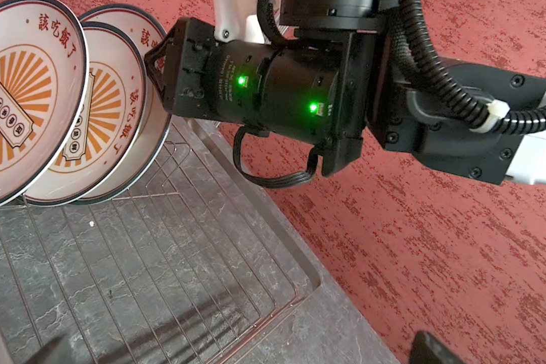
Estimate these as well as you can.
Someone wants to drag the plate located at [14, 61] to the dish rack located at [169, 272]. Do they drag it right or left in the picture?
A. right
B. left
A
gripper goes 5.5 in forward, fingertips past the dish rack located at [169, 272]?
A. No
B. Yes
A
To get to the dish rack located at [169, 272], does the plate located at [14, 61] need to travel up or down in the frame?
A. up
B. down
B
